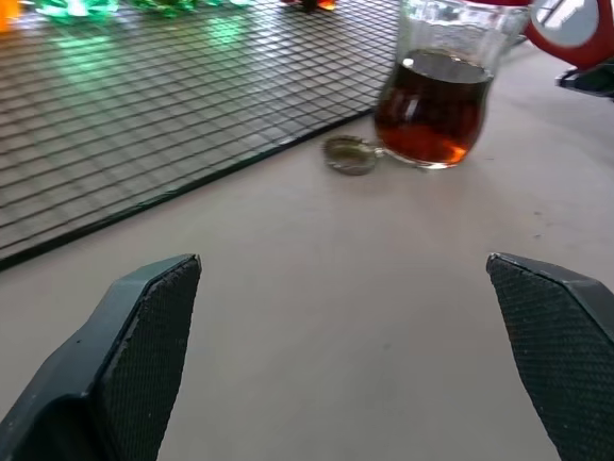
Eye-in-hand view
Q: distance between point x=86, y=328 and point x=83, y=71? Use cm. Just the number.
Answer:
22.4
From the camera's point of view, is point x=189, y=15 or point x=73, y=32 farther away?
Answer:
point x=189, y=15
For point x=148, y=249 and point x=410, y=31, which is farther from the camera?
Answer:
point x=410, y=31
